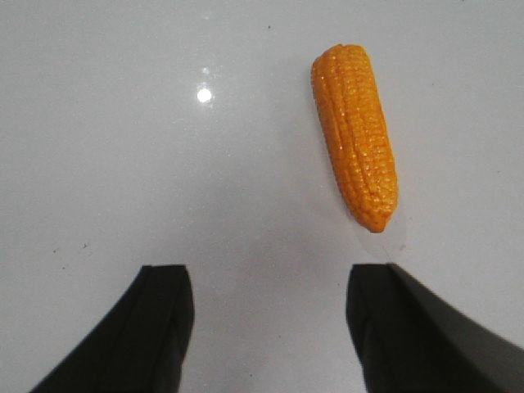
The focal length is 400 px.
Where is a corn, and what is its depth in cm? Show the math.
Location: (342, 79)
Endpoints: (334, 46), (380, 231)
Apparent size = √((380 − 334)² + (231 − 46)²) = 191 px
Physical size ≈ 13.5 cm
Distance = focal length × physical size ÷ apparent size = 400 × 13.5 ÷ 191 = 28.3 cm
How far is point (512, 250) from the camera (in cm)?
27.9
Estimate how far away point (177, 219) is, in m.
0.304
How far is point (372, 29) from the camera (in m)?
0.341
